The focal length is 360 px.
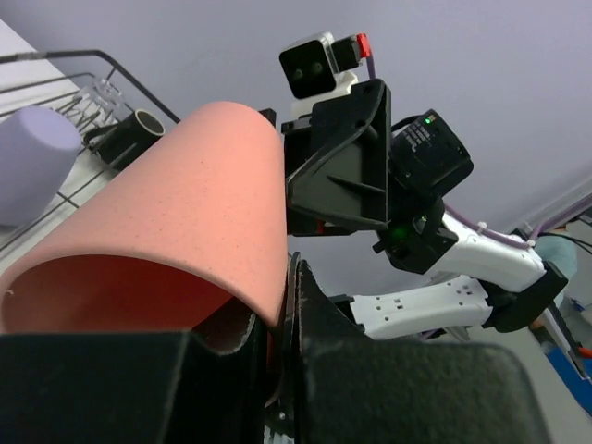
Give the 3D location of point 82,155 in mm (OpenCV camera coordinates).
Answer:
(-318, -100, 519)

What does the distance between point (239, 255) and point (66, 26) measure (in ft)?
2.476

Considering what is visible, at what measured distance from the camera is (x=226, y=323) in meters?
0.082

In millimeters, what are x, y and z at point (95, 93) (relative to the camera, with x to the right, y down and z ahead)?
(-284, -181, 492)

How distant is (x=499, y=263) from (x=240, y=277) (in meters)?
0.429

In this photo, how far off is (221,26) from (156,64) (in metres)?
0.139

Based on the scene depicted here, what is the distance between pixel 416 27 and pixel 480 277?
42.8 cm

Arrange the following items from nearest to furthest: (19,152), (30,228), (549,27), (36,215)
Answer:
(19,152) < (36,215) < (30,228) < (549,27)

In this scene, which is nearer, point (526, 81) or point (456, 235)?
point (456, 235)

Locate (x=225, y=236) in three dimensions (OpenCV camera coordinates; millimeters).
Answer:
(-20, 3, 95)

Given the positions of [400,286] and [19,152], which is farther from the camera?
[400,286]

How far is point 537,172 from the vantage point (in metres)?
0.707

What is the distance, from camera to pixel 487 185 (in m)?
0.727

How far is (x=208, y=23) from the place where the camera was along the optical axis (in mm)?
614

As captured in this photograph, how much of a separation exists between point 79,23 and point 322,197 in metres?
0.677

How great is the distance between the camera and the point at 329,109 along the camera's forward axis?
261 millimetres

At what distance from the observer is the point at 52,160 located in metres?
0.320

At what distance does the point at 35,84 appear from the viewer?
531 mm

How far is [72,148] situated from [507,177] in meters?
0.733

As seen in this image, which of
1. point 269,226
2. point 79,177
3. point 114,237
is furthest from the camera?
point 79,177

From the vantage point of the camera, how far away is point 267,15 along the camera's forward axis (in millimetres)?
604

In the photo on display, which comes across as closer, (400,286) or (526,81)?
(526,81)

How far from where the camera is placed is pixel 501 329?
50.6cm
